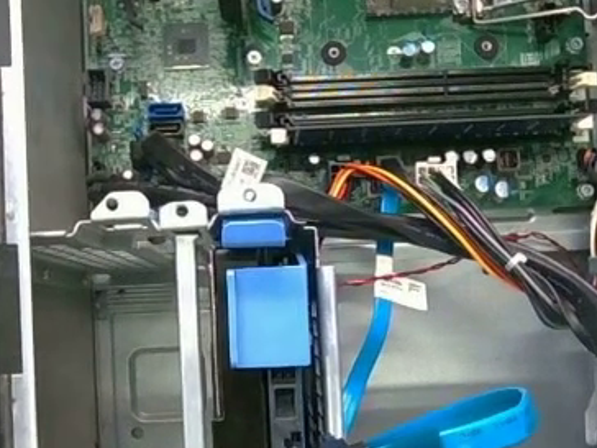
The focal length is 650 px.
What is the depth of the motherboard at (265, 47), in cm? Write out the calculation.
Actual size: about 24.3 cm
Edge pixels: (86, 47), (586, 47)
Apparent size = 586 - 86 = 500 px
Distance = focal length * actual size / apparent size = 650 * 24.3 / 500 = 31.6 cm
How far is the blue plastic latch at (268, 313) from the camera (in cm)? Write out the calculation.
Actual size: about 2.5 cm
Edge pixels: (266, 268), (271, 366)
Apparent size = sqrt((271 - 266)^2 + (366 - 268)^2) = 98 px
Distance = focal length * actual size / apparent size = 650 * 2.5 / 98 = 16.6 cm
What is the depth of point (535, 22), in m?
0.32
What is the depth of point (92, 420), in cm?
30.2
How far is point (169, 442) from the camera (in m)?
0.32
